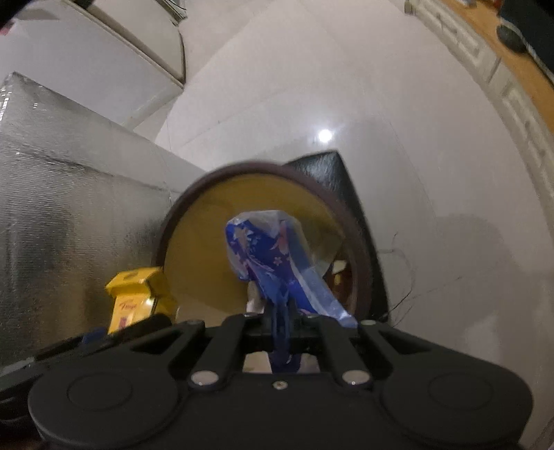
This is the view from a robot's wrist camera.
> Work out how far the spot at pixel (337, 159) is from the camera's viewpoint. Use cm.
50.0 cm
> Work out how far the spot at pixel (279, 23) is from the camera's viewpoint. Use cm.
85.5 cm
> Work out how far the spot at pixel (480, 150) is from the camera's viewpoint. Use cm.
59.5 cm
